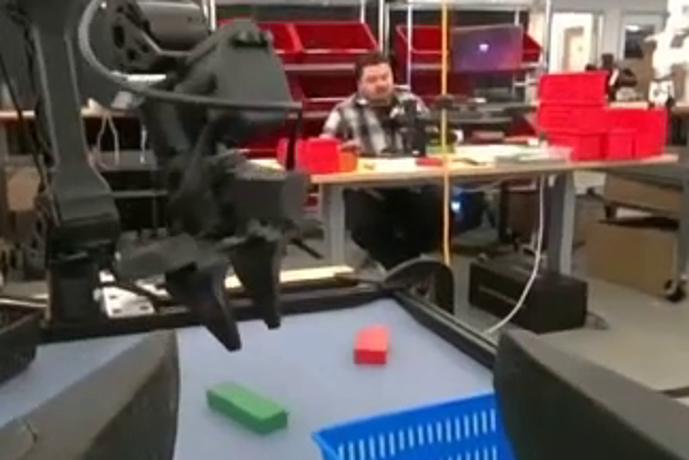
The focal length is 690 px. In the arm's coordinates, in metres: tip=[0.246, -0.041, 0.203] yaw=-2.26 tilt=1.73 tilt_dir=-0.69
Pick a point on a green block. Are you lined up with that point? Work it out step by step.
Green block: pixel (232, 399)
Where the gripper would land if lowered vertically: below the picture
Offset right in the picture ≈ -0.049 m
Offset up in the picture ≈ 0.402 m
Picture right, in the arm's axes = (cos(yaw), sin(yaw)) = (cos(-2.26), sin(-2.26)) = (-0.636, -0.772)
Picture up, in the arm's axes = (-sin(yaw), cos(yaw)) = (0.772, -0.636)
Move = offset right * picture right + offset up * picture up = -0.049 * (-0.636, -0.772) + 0.402 * (0.772, -0.636) = (0.342, -0.218) m
Target = tip + move = (0.246, -0.041) + (0.342, -0.218) = (0.588, -0.259) m
Distance to move = sqrt(0.342^2 + (-0.218)^2) = 0.406 m
Lined up (within 0.02 m)? 0.406 >= 0.02, so no
